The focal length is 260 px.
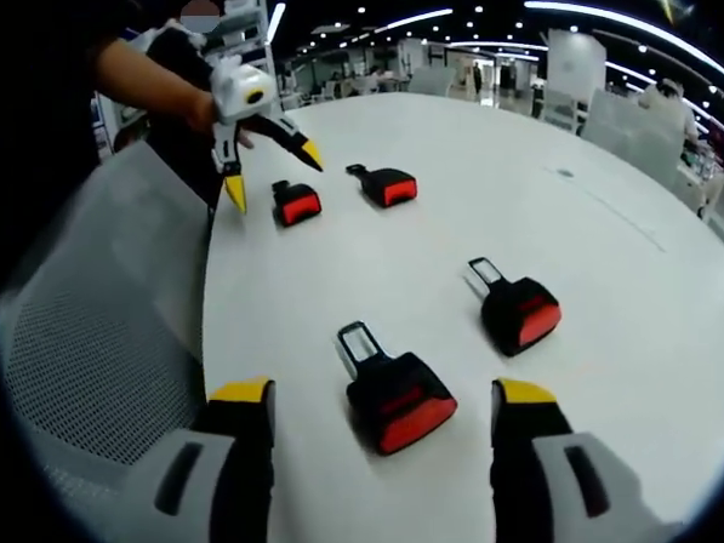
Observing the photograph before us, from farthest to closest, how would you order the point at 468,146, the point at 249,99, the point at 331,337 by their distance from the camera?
the point at 468,146 → the point at 249,99 → the point at 331,337

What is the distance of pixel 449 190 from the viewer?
315 millimetres

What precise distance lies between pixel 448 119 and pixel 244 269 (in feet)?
2.485

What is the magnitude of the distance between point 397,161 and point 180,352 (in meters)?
0.412

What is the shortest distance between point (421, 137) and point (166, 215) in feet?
1.718

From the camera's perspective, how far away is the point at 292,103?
13.186 ft

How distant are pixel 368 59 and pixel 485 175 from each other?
652.8 centimetres

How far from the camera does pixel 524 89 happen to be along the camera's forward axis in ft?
11.945

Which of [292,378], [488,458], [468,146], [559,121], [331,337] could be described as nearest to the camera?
[488,458]

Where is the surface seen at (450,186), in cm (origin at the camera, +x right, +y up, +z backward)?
(12.1, 11.8, -32.5)

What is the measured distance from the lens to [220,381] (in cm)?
15.9

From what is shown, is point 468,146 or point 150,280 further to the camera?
point 468,146

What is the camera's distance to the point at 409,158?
41.6 centimetres

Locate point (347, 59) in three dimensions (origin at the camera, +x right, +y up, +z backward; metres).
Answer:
(-0.408, 5.097, -4.615)

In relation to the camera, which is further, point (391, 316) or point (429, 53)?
point (429, 53)

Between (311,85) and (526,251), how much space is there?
21.543 ft

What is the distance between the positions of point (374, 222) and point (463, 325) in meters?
0.154

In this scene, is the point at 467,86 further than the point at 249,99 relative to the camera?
Yes

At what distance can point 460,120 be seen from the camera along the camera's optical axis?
2.171ft

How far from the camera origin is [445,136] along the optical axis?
1.702 ft

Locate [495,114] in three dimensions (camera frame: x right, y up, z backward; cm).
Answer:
(52.8, 63.2, -78.4)

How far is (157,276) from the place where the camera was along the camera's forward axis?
0.667 ft

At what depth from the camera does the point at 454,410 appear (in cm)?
11.5
